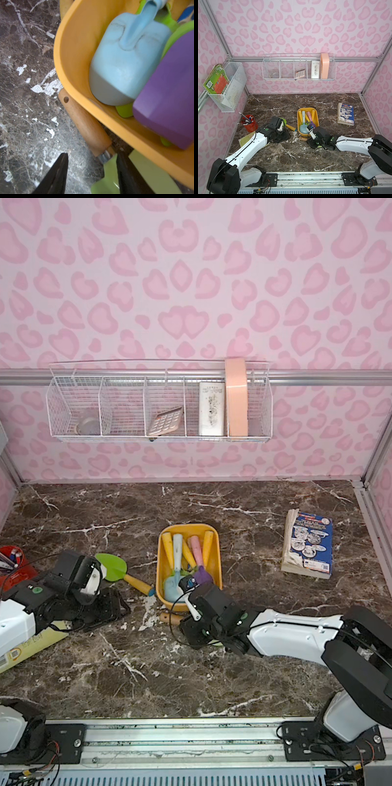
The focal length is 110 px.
### Q: how far are the fingertips from the wooden-handled shovel seen at (83, 124), in centimetres?
3.1 centimetres.

